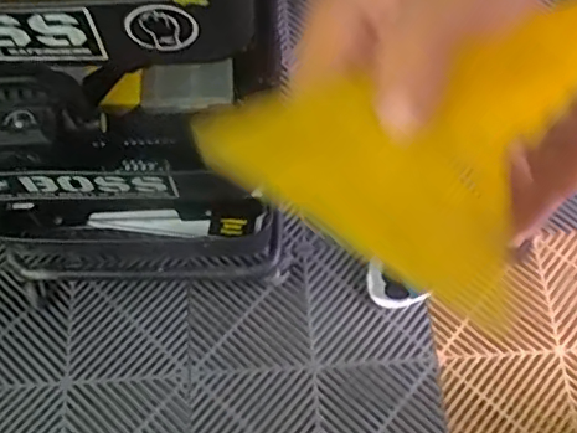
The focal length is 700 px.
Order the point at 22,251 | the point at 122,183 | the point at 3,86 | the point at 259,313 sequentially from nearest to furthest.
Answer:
the point at 3,86 → the point at 122,183 → the point at 22,251 → the point at 259,313

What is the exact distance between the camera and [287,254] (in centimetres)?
116.7

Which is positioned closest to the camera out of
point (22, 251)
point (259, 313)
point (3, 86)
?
point (3, 86)

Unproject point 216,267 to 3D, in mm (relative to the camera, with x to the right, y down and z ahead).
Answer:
(-111, 78, 1084)

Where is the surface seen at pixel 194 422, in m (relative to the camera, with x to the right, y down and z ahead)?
(-0.146, 0.316, 1.095)

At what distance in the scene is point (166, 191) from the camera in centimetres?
79.4

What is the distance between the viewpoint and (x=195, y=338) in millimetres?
1148

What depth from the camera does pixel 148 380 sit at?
111.6 cm

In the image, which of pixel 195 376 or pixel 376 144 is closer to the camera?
pixel 376 144

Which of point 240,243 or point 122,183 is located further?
point 240,243

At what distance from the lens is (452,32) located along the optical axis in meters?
0.238

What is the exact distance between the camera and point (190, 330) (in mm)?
1153

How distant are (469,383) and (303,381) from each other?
0.264 meters

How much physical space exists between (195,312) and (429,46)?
973 mm

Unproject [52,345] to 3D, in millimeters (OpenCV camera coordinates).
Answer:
(-385, 210, 1151)

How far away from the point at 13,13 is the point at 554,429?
988 millimetres

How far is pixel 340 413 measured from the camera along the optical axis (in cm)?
111.3

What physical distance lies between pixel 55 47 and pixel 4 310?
2.551 feet

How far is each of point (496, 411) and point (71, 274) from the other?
0.703 m

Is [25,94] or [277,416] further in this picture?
[277,416]

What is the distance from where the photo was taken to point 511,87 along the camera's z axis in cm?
25.4

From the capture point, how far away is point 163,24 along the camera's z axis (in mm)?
491

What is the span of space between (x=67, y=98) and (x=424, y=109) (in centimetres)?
59.3
